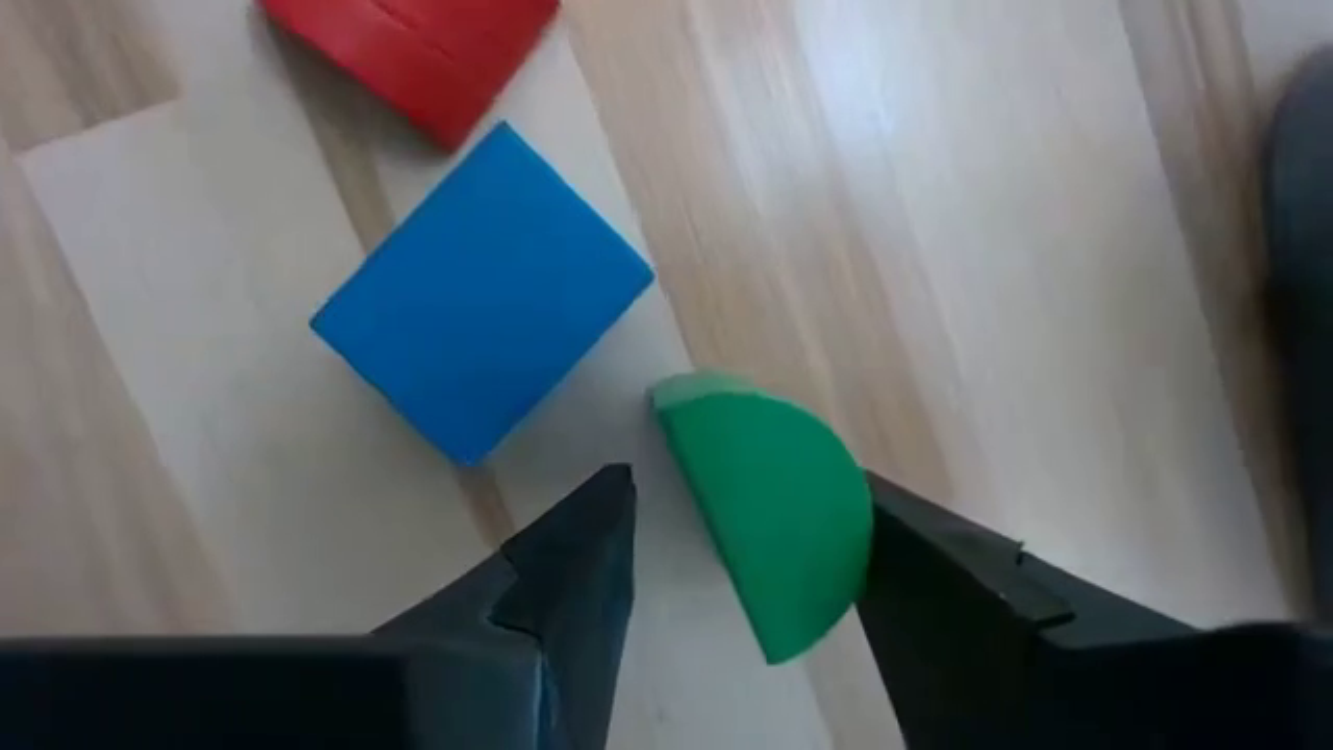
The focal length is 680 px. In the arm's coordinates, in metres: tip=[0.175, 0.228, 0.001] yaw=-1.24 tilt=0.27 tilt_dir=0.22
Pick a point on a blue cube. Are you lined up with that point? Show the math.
Blue cube: pixel (484, 290)
Where the gripper would land: (740, 494)
Offset right in the image ~ -0.036 m
Offset up in the image ~ 0.033 m
Image right, in the arm's axes = (cos(yaw), sin(yaw)) = (cos(-1.24), sin(-1.24)) = (0.325, -0.946)
Image up, in the arm's axes = (-sin(yaw), cos(yaw)) = (0.946, 0.325)
Move = offset right * image right + offset up * image up = -0.036 * (0.325, -0.946) + 0.033 * (0.946, 0.325) = (0.020, 0.045) m
New position = tip + move = (0.175, 0.228) + (0.020, 0.045) = (0.195, 0.273) m
Length of the move = sqrt(0.020**2 + 0.045**2) = 0.049 m
Lined up (within 0.02 m)? 0.049 >= 0.02, so no
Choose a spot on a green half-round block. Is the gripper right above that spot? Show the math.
Green half-round block: pixel (771, 503)
Where the gripper would land: (740, 494)
Offset right in the image ~ 0.001 m
Offset up in the image ~ 0.005 m
Image right, in the arm's axes = (cos(yaw), sin(yaw)) = (cos(-1.24), sin(-1.24)) = (0.325, -0.946)
Image up, in the arm's axes = (-sin(yaw), cos(yaw)) = (0.946, 0.325)
Move = offset right * image right + offset up * image up = 0.001 * (0.325, -0.946) + 0.005 * (0.946, 0.325) = (0.005, 0.001) m
New position = tip + move = (0.175, 0.228) + (0.005, 0.001) = (0.180, 0.229) m
Length of the move = sqrt(0.005**2 + 0.001**2) = 0.005 m
Lined up (within 0.02 m)? 0.005 < 0.02, so yes
